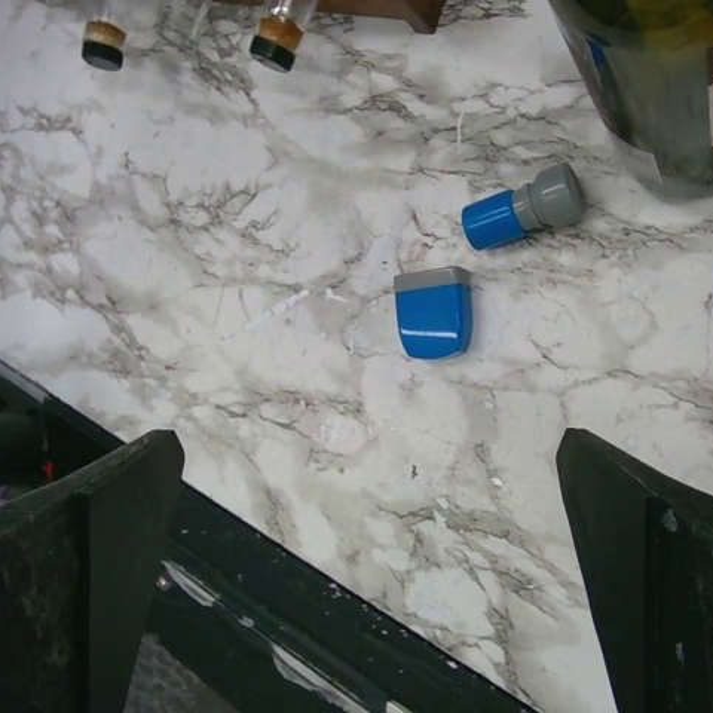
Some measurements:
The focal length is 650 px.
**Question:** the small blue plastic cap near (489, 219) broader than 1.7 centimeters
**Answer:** yes

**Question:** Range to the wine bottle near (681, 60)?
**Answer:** 19.0 centimeters

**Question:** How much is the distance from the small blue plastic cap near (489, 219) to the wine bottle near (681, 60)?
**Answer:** 17.4 centimeters

